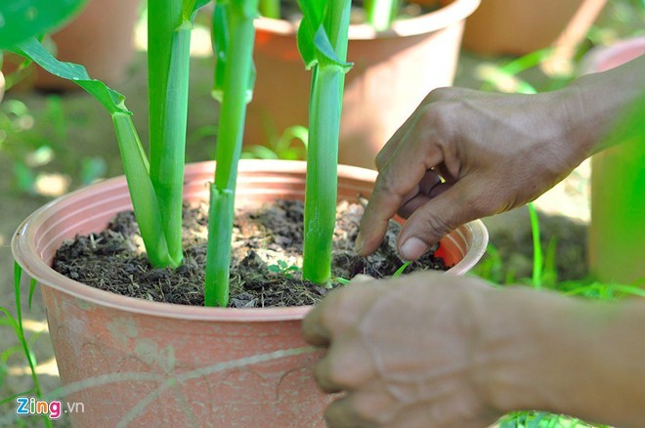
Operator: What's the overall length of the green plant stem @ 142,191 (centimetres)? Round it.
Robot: approx. 10 cm
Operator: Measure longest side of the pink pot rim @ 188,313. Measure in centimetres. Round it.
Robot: approx. 27 cm
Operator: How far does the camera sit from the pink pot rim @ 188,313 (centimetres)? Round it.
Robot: approx. 73 cm
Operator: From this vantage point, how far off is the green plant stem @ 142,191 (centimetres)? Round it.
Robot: approx. 82 cm
